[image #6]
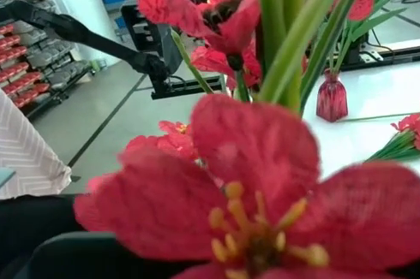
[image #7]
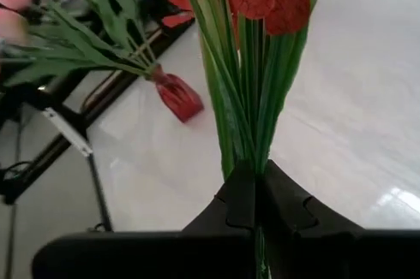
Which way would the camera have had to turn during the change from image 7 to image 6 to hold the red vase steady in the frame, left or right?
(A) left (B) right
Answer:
(B)
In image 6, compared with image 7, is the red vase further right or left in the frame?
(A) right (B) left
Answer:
(A)
